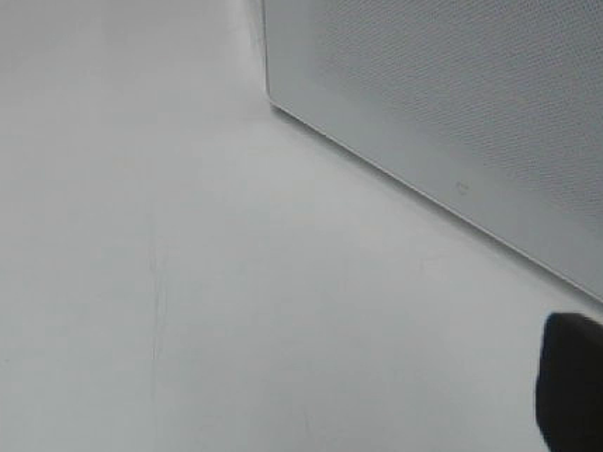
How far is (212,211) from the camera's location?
47.2 centimetres

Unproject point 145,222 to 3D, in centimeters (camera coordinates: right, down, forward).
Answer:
(-10.6, -0.2, 46.8)

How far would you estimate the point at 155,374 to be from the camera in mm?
396

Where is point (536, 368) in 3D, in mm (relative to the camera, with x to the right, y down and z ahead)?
(128, 78, 390)

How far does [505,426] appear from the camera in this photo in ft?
1.214

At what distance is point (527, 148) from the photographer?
0.375m

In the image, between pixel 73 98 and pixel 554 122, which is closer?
pixel 554 122

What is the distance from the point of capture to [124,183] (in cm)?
49.2

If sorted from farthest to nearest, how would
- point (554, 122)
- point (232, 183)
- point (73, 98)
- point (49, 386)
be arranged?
point (73, 98) > point (232, 183) > point (49, 386) > point (554, 122)

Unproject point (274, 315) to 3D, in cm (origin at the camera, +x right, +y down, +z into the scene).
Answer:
(-1.6, 5.3, 41.7)

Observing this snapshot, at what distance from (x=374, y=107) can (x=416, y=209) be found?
74mm

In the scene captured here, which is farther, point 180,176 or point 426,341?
point 180,176

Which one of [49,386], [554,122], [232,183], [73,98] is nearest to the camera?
[554,122]

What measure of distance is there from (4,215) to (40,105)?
117 mm

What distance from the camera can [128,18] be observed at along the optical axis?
24.50 inches

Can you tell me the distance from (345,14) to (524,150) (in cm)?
13.3

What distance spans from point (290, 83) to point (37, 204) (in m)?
0.200

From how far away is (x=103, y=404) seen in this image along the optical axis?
38.5cm

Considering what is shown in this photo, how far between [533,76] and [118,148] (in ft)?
0.996

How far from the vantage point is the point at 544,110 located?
1.153 ft

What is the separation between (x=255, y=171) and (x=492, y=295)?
7.15 inches

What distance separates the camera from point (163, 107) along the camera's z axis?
54.2 centimetres
